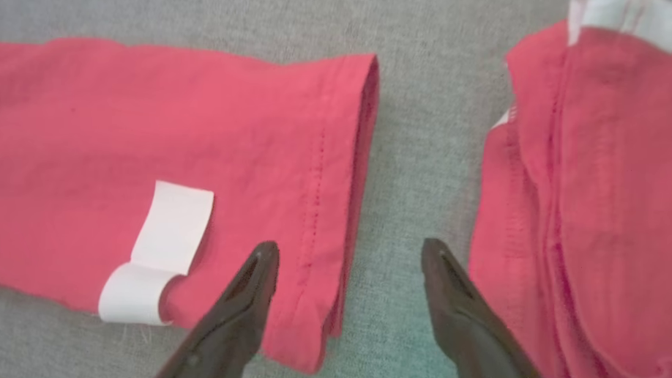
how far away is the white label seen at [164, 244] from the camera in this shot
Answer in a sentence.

The distance between the lens and the white label seen at [164, 244] is 13.9 cm.

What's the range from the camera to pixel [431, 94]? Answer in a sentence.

In this image, the depth of pixel [431, 94] is roughly 16.4 cm.

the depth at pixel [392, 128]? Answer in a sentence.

From where the picture was taken, pixel [392, 128] is about 16.0 cm away.

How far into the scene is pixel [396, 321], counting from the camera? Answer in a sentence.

In this image, the depth of pixel [396, 321] is roughly 13.8 cm.

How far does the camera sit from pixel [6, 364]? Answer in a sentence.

From where the picture was taken, pixel [6, 364] is about 15.6 cm away.

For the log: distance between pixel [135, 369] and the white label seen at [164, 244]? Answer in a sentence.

Measured point to point, pixel [135, 369] and the white label seen at [164, 244] are 5.9 cm apart.

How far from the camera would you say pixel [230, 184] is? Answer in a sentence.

Along the camera's viewing axis, pixel [230, 184] is 14.6 cm out.

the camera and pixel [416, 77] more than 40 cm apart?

no

